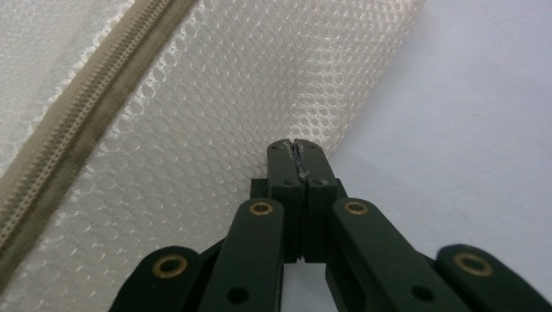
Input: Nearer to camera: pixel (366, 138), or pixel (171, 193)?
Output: pixel (171, 193)
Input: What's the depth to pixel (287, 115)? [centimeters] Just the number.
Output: 10.1
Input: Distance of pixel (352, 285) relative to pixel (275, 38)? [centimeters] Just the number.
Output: 7.4
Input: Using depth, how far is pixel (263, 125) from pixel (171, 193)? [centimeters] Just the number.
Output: 3.7
